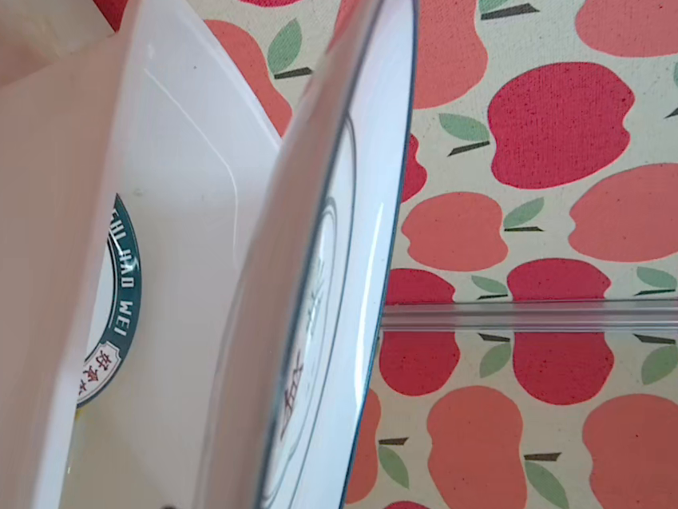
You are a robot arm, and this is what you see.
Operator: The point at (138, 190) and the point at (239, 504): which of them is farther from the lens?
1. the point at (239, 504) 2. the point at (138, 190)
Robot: 2. the point at (138, 190)
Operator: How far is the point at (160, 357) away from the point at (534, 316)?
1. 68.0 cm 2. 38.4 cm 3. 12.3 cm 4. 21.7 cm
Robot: 1. 68.0 cm
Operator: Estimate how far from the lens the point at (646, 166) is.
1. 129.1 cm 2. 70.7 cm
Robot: 2. 70.7 cm
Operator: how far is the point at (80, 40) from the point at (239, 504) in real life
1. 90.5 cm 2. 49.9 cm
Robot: 2. 49.9 cm
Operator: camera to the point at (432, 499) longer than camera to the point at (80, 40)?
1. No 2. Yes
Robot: 2. Yes
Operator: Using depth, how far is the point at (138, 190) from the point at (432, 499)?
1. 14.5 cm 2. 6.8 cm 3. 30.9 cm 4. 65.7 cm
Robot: 4. 65.7 cm
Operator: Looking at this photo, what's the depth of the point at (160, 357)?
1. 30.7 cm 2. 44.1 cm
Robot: 2. 44.1 cm
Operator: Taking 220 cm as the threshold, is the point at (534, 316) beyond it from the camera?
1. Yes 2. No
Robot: 2. No
